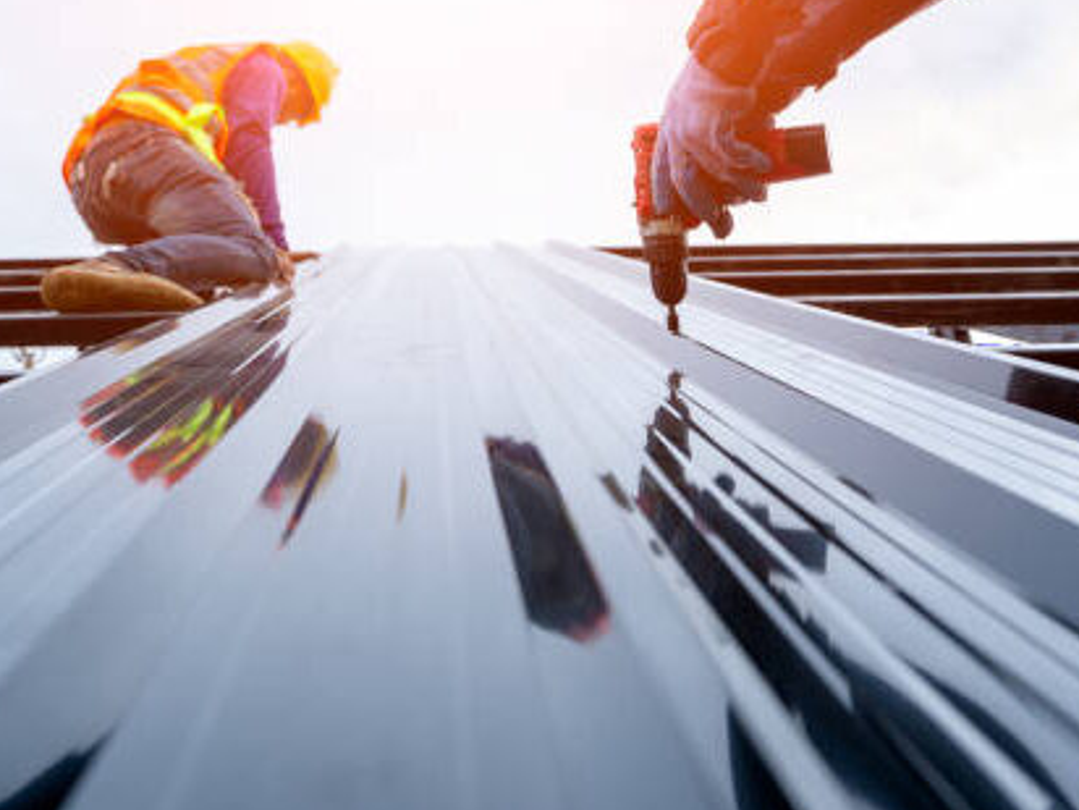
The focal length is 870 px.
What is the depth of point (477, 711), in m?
0.52
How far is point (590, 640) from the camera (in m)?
0.56
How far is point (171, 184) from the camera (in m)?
1.68
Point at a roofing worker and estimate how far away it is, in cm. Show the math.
Position in the image: (187, 174)
Edge pixels: (77, 310), (289, 43)
Size in pixels = √((289 − 77)² + (310 − 43)²) = 341 px
True size ≈ 67.7 cm
Depth = focal length × true size ÷ size in pixels = 870 × 67.7 ÷ 341 = 172.7 cm
